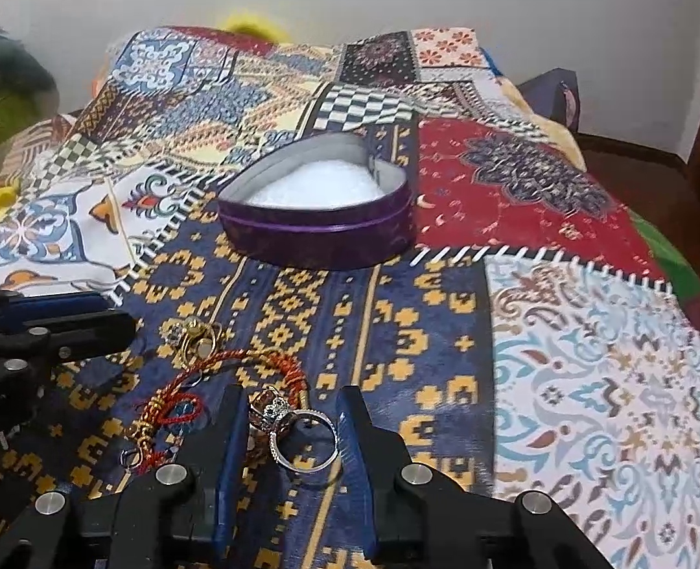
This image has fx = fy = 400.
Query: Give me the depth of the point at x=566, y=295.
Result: That's 16.0 centimetres.
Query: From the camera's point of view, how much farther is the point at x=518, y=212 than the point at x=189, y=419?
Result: 7.8 centimetres more distance.
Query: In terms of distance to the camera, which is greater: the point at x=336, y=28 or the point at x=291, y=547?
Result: The point at x=336, y=28.
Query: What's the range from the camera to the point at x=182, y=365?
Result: Looks like 16.1 centimetres.
